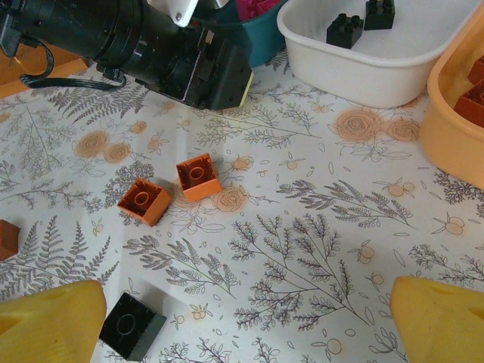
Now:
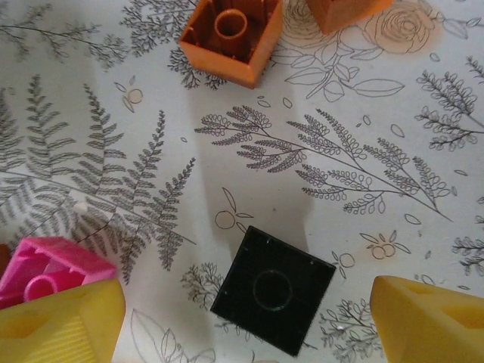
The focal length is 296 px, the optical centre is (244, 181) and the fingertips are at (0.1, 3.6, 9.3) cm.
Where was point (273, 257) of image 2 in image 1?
[130, 308]
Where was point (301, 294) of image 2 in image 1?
[137, 327]
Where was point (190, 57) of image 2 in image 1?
[125, 211]
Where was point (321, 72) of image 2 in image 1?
[188, 219]
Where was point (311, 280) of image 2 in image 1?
[144, 319]
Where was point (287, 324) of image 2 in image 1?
[127, 342]
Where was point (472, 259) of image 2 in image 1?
[242, 320]
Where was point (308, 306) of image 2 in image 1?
[139, 333]
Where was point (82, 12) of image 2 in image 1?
[86, 185]
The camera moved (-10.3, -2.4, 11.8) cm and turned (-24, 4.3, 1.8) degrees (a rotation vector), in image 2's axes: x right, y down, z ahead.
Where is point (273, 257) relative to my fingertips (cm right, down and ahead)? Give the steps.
In image 1: (130, 308)
Lens distortion: small
Without the rotation = (130, 308) rotated by (24, -4.3, -1.8) degrees = (116, 182)
Disparity in x = 116 - 273 = -157 px
Pixels from centre = 116 - 244 = -128 px
Depth = (focal length · move right - pixels from centre · move ahead) / disparity = (296 · (-10.3) - (-128) · 11.8) / (-157) = (-3048.8 - (-1510.4)) / (-157) = -1538.4 / (-157) = 9.8 cm
Right of the camera = (x - centre x) · depth / focal length = (273 - 244) · 9.8 / 296 = 1.0 cm
Down from the camera = (y - centre y) · depth / focal length = (257 - 181) · 9.8 / 296 = 2.5 cm
From the fingertips = (right, down, depth) - fingertips = (1.0, 2.5, 9.8) - (0.1, 3.6, 9.3) = (0.9, -1.1, 0.5) cm
Would closing now pinch that exact spot? maybe
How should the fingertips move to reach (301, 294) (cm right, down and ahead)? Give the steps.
In image 1: (137, 327)
Lens distortion: small
Without the rotation = (137, 327) rotated by (24, -4.3, -1.8) degrees = (126, 198)
Disparity in x = 126 - 301 = -175 px
Pixels from centre = 126 - 244 = -118 px
Depth = (focal length · move right - pixels from centre · move ahead) / disparity = (296 · (-10.3) - (-118) · 11.8) / (-175) = (-3048.8 - (-1392.4)) / (-175) = -1656.4 / (-175) = 9.5 cm
Right of the camera = (x - centre x) · depth / focal length = (301 - 244) · 9.5 / 296 = 1.8 cm
Down from the camera = (y - centre y) · depth / focal length = (294 - 181) · 9.5 / 296 = 3.6 cm
From the fingertips = (right, down, depth) - fingertips = (1.8, 3.6, 9.5) - (0.1, 3.6, 9.3) = (1.7, 0.0, 0.2) cm
Would closing now pinch that exact spot? yes
